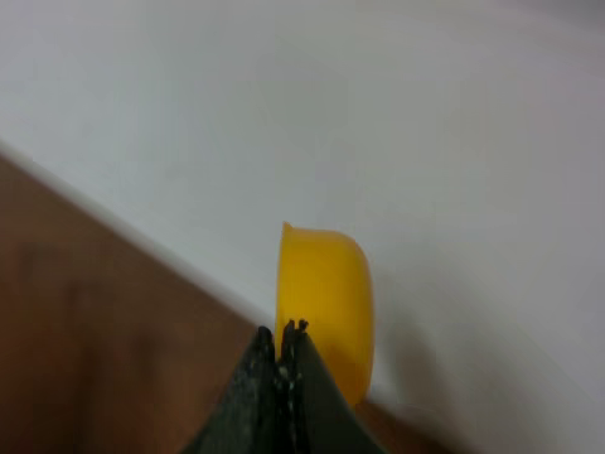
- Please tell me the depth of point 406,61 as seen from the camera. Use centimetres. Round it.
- 26 centimeters.
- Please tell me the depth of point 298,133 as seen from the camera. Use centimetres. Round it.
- 32 centimeters.
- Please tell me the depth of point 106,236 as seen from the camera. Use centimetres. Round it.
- 52 centimeters.
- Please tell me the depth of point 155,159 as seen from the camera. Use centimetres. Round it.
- 43 centimeters.
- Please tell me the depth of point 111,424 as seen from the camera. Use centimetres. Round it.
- 36 centimeters.
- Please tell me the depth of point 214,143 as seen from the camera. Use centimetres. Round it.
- 37 centimeters.
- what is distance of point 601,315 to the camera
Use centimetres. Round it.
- 28 centimeters.
